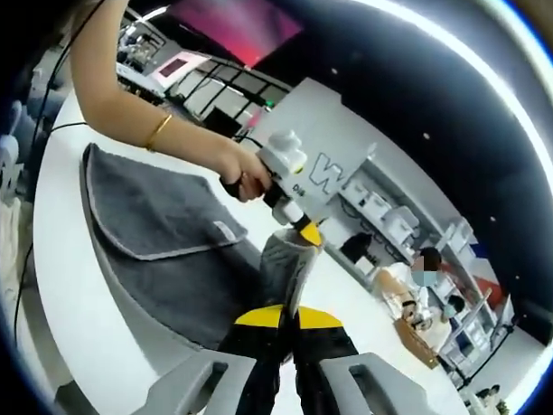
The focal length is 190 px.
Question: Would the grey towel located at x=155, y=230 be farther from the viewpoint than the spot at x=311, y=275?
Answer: No.

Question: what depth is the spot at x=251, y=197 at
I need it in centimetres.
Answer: 31.1 centimetres, roughly.

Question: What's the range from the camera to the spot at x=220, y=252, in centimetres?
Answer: 29.9 centimetres.

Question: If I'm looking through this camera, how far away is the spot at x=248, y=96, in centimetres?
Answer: The spot at x=248, y=96 sits about 372.6 centimetres away.

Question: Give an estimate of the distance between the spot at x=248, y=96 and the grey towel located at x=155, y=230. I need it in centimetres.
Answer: 434.7 centimetres or so.

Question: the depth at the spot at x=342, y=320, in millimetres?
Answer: It's roughly 403 millimetres from the lens.

